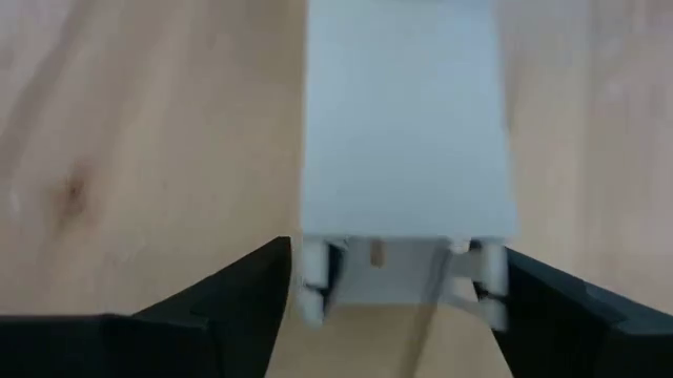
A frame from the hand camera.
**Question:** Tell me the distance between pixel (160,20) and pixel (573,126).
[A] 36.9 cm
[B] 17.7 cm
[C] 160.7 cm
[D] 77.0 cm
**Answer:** B

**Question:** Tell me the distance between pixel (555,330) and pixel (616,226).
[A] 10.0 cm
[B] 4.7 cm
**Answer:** A

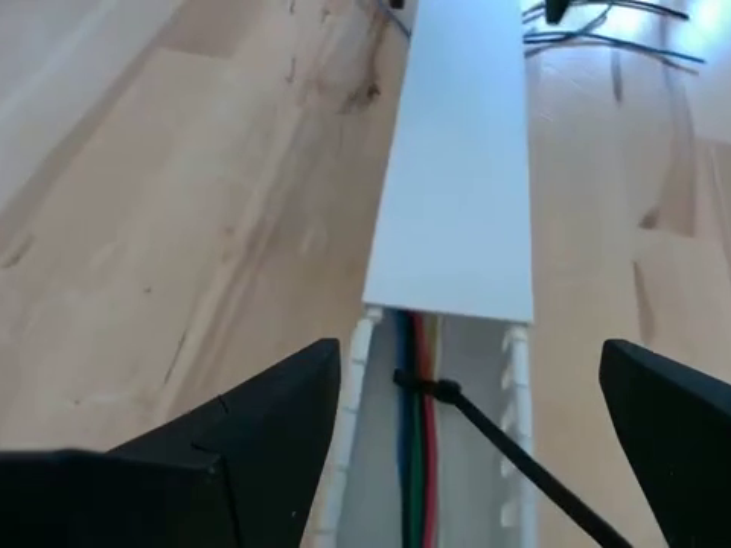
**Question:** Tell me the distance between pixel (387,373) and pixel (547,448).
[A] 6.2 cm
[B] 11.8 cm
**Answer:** A

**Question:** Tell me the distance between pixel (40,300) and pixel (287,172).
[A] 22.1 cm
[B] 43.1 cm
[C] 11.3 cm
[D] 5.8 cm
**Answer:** C

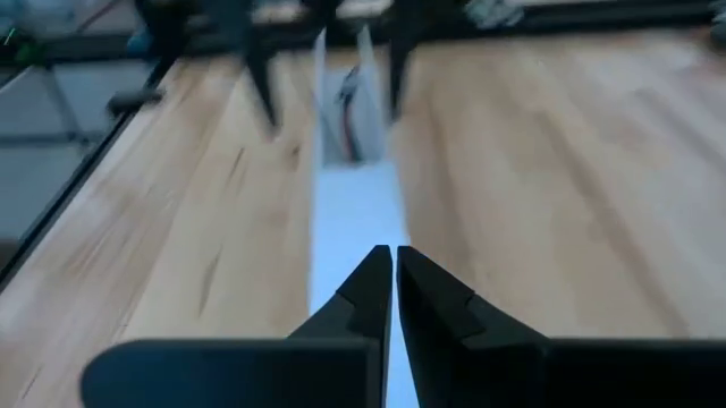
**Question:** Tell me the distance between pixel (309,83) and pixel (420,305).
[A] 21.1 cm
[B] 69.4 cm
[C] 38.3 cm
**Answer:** C

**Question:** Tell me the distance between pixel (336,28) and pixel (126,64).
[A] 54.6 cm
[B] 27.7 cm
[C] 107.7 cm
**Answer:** B

